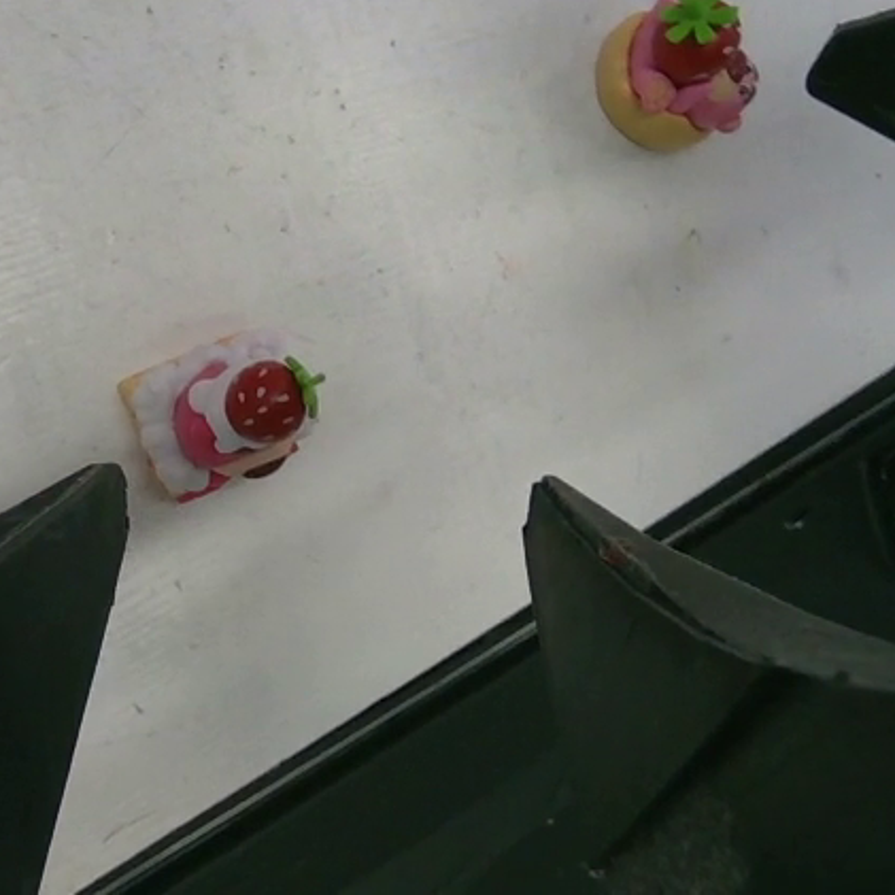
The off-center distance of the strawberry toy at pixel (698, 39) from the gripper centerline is 127 millimetres right.
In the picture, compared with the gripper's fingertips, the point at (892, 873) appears lower.
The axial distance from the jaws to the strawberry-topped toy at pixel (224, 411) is 50 millimetres.
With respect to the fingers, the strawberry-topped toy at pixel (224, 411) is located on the left.
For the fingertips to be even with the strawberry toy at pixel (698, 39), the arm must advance 209 millimetres.
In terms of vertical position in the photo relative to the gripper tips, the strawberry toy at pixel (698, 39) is further up.
